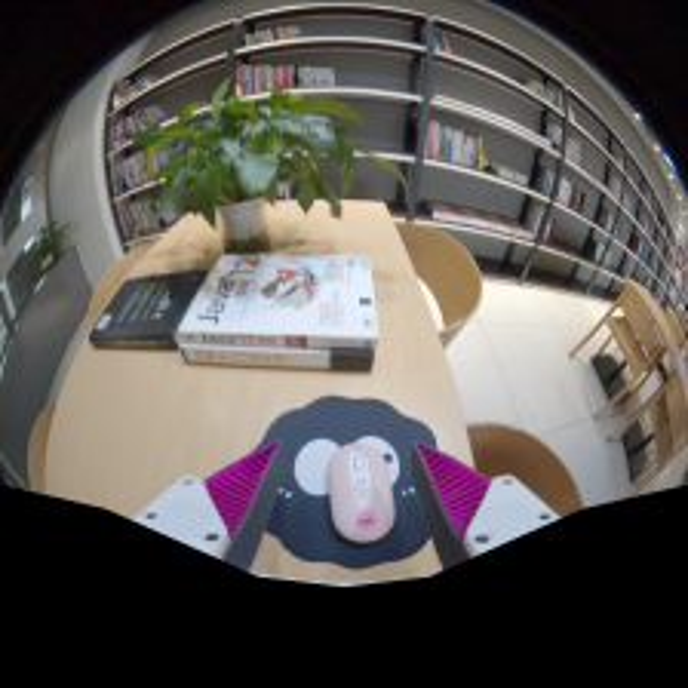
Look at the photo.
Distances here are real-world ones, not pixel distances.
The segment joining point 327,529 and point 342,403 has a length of 6 inches.
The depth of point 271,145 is 13 inches.
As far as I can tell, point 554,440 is 39 inches from the camera.
